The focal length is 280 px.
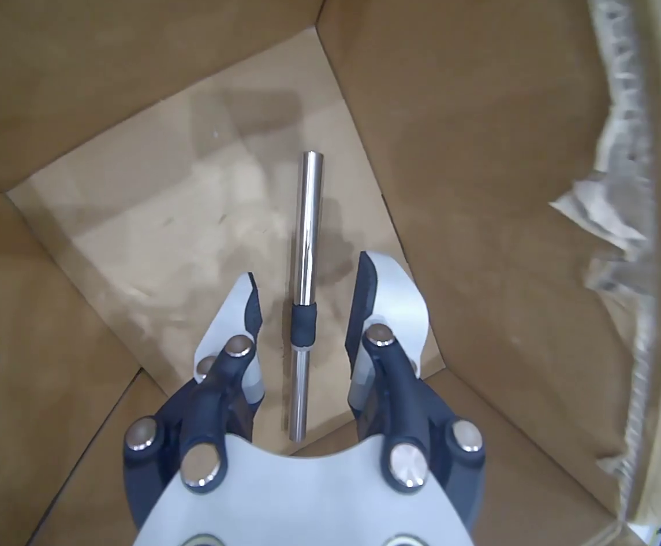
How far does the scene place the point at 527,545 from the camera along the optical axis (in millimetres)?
145

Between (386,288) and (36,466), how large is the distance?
0.523 ft

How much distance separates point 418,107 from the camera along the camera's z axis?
4.69 inches

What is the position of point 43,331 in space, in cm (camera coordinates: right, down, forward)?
(-15.0, 3.1, 13.5)

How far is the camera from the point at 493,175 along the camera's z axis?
10.3cm

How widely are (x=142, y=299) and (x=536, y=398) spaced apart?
0.244 m

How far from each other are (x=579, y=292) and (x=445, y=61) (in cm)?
9.0

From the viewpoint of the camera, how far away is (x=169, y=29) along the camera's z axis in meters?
0.095

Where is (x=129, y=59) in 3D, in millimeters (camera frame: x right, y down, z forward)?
(-80, -84, 99)

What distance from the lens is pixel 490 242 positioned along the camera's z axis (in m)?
0.123

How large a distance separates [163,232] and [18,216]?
81mm

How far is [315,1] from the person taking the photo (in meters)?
0.129

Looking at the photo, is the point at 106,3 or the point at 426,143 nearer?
the point at 106,3

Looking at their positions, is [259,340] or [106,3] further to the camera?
[259,340]

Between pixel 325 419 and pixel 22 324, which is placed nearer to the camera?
pixel 22 324

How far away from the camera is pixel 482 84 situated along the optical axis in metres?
0.085

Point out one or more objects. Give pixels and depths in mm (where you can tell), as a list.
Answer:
- box [476, 130]: 98 mm
- black band [303, 323]

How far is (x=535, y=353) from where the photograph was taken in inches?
5.31
